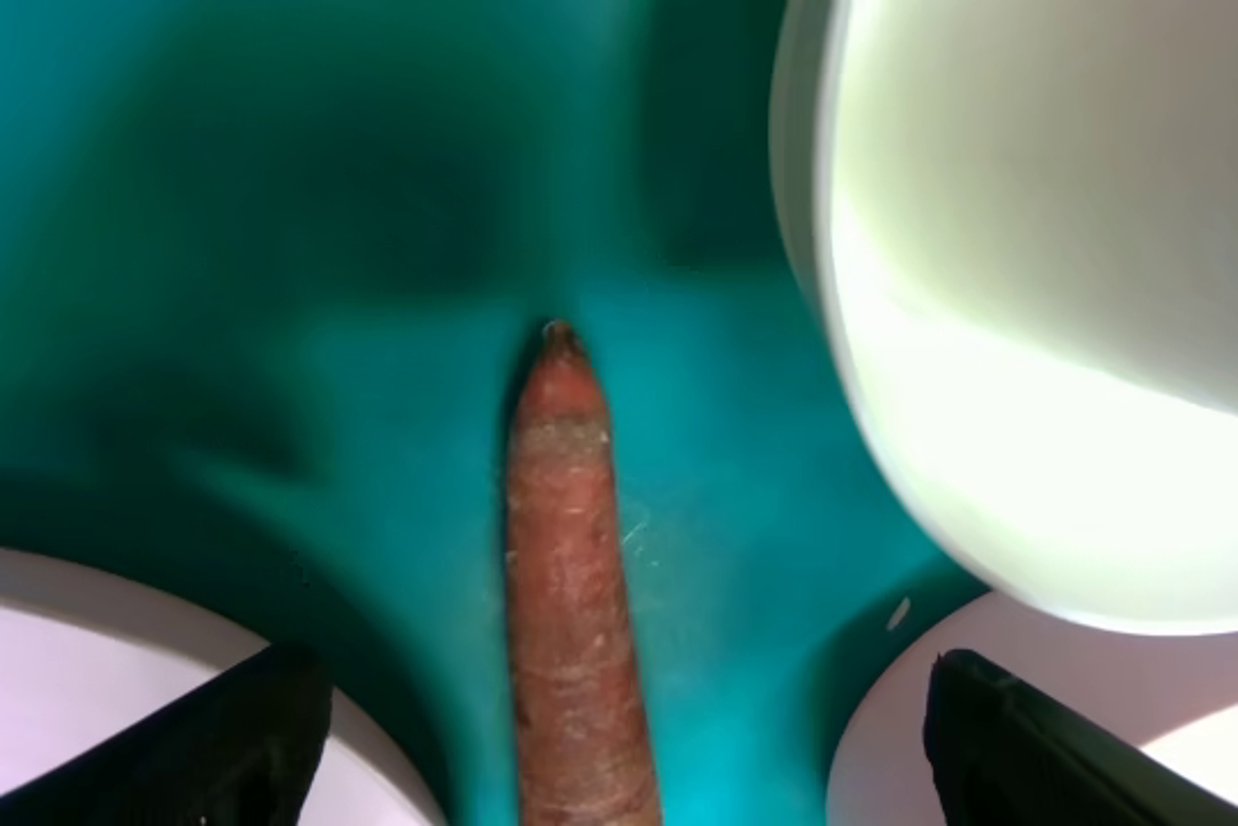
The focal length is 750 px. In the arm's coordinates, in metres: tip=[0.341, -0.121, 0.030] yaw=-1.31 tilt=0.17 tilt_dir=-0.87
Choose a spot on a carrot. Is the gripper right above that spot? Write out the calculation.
Carrot: pixel (585, 760)
Spot straight below the gripper: (604, 592)
Gap right in the image ≈ -0.004 m
Gap up in the image ≈ -0.029 m
Image right, in the arm's axes = (cos(yaw), sin(yaw)) = (cos(-1.31), sin(-1.31)) = (0.258, -0.966)
Image up, in the arm's axes = (-sin(yaw), cos(yaw)) = (0.966, 0.258)
Move = gap right × image right + gap up × image up = -0.004 × (0.258, -0.966) + (-0.029) × (0.966, 0.258) = (-0.029, -0.004) m
Target = tip + move = (0.341, -0.121) + (-0.029, -0.004) = (0.312, -0.125) m
Length of the move = √((-0.029)² + (-0.004)²) = 0.029 m
Lined up (within 0.02 m)? 0.029 ≥ 0.02, so no
